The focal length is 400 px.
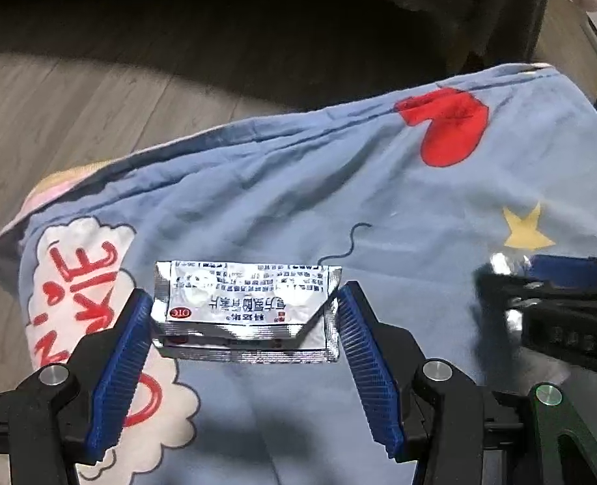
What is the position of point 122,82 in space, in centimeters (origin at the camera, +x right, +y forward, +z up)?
(-28.2, 56.3, 25.6)

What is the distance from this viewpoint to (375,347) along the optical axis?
3.62 inches

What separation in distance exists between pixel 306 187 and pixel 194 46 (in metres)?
0.520

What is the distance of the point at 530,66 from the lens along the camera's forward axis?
331 millimetres

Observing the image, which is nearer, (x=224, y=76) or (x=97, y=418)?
(x=97, y=418)

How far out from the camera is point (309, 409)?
188 millimetres

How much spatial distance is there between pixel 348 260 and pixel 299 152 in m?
0.071

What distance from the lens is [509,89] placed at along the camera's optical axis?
306 mm

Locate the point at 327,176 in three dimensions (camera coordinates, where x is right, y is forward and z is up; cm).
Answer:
(1.8, 23.8, 3.9)

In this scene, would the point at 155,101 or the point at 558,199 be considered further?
the point at 155,101

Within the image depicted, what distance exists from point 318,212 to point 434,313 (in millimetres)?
90

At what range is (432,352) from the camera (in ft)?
0.688

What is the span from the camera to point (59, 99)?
0.536 metres

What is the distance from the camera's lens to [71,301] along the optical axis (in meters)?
0.188

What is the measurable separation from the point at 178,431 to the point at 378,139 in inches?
8.15

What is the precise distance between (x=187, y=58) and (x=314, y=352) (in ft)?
2.026

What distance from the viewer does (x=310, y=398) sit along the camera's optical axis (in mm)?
190

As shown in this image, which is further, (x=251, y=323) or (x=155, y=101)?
(x=155, y=101)

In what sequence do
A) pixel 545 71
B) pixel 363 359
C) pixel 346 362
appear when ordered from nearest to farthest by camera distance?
pixel 363 359, pixel 346 362, pixel 545 71

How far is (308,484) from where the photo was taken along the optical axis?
0.170m

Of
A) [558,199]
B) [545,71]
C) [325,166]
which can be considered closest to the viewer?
[325,166]

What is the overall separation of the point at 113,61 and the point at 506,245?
0.645 m

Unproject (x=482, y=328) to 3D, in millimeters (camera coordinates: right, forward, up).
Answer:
(110, 219, -53)
